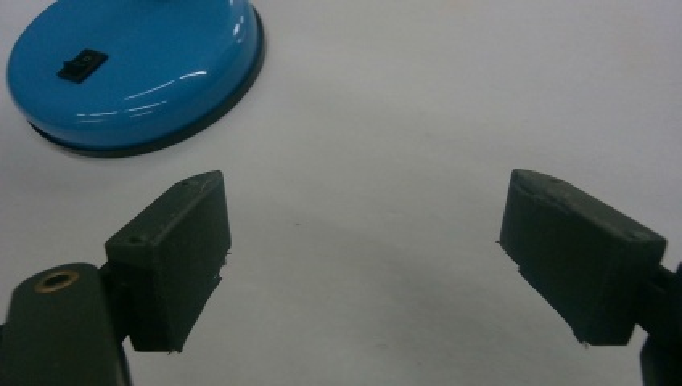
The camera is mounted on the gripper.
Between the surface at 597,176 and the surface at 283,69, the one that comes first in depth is the surface at 597,176.
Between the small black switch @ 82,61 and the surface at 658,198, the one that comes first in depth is the surface at 658,198.
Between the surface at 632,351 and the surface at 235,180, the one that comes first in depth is the surface at 632,351.
